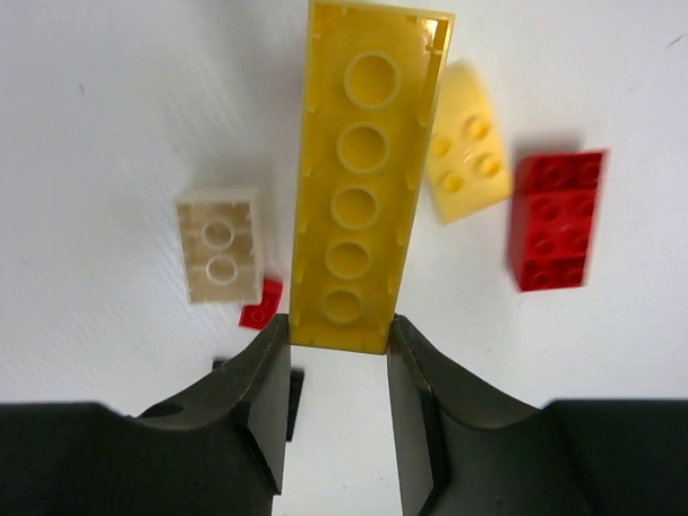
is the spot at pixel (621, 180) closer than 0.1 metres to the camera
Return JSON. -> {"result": false}
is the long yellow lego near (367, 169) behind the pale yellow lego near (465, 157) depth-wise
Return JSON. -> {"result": false}
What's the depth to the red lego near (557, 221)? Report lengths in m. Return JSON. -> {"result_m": 0.189}
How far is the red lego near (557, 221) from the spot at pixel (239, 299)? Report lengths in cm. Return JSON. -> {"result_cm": 14.0}
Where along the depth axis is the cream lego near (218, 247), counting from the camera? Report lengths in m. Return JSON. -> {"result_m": 0.183}
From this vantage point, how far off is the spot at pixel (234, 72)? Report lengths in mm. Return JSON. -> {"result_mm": 177}
